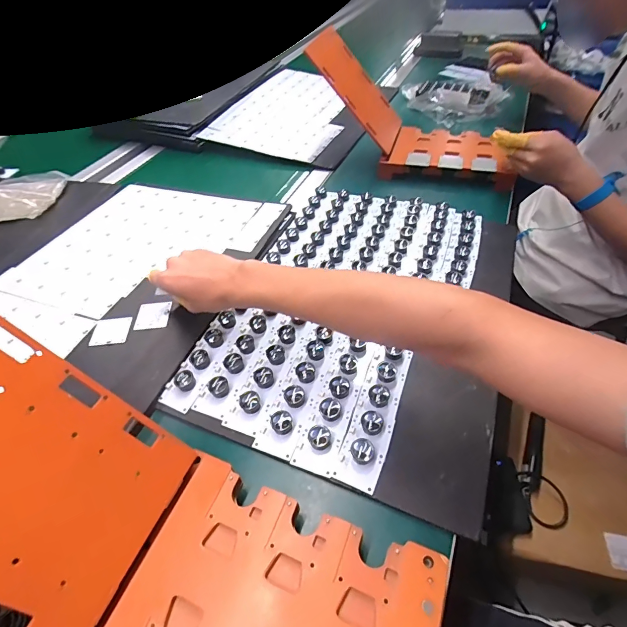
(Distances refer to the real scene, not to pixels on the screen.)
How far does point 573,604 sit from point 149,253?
115.0 centimetres

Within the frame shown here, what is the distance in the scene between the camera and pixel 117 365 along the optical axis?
1.533ft

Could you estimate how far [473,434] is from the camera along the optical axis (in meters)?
0.389

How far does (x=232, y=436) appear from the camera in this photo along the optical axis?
1.330ft

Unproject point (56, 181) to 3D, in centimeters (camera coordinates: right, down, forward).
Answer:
(-53.6, -27.7, 78.4)

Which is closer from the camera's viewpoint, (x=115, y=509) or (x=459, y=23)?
(x=115, y=509)

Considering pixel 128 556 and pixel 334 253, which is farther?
pixel 334 253

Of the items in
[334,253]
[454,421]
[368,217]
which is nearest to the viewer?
[454,421]

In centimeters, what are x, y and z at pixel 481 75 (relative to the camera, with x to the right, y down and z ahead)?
(46.0, -65.4, 102.6)

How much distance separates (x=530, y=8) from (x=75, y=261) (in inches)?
57.86

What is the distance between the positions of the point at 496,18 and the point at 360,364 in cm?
139.6

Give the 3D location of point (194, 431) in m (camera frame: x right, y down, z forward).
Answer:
(-0.131, 0.130, 0.414)

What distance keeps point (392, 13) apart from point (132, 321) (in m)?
1.560

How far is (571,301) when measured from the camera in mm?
747

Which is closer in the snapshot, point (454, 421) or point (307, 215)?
point (454, 421)

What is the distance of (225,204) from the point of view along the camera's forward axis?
0.698 m

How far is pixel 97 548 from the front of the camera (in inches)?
11.27

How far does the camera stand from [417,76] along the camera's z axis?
123.5 centimetres

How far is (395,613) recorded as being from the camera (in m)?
0.277

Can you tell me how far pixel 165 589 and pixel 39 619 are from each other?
0.081m

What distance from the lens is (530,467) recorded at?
84.6 centimetres

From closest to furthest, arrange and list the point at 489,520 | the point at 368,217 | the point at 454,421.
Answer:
the point at 454,421 < the point at 368,217 < the point at 489,520

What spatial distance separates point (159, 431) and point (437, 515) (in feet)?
0.866
